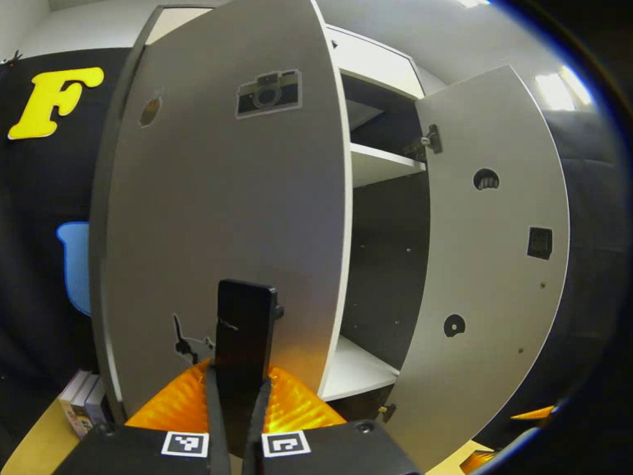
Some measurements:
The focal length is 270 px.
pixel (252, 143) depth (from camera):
15cm
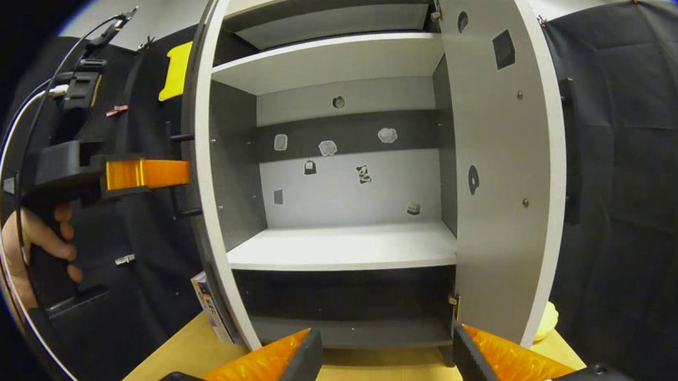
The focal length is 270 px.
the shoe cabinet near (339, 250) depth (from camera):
51cm
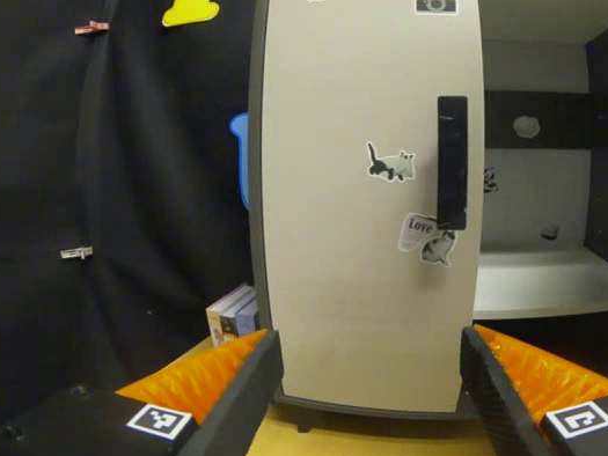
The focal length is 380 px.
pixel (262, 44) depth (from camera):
40cm
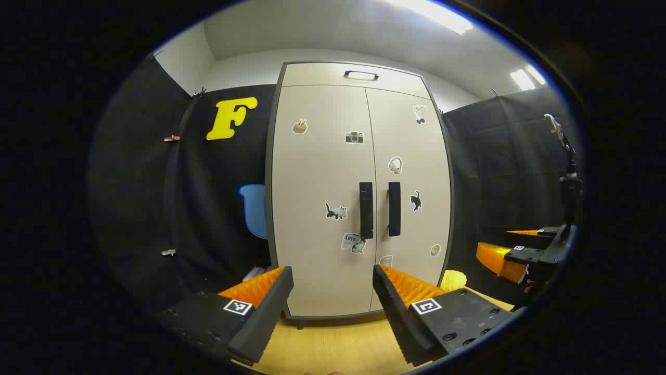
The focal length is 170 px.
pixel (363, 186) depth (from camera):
37cm
